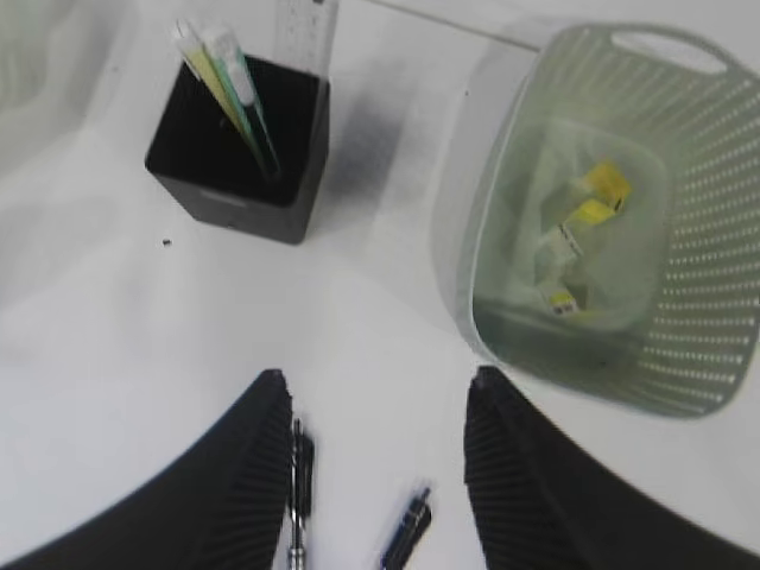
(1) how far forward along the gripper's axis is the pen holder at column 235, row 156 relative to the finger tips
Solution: The pen holder at column 235, row 156 is 18.9 centimeters ahead.
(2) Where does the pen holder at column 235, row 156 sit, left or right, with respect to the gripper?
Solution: Easy: left.
